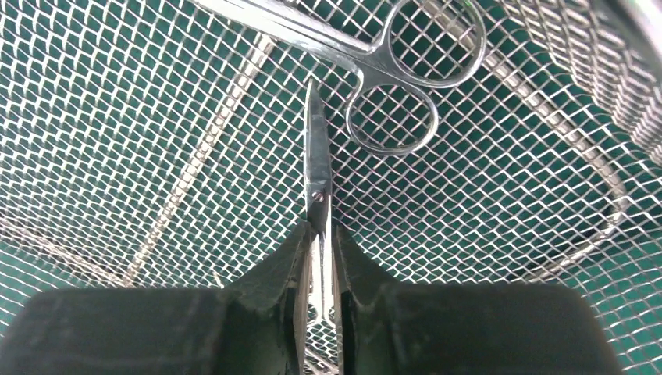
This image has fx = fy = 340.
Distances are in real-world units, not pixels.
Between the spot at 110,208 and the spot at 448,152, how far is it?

around 15.7 centimeters

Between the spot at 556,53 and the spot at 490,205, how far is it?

around 5.7 centimeters

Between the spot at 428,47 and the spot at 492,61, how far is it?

around 2.1 centimeters

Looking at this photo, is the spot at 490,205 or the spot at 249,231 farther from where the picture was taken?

the spot at 249,231

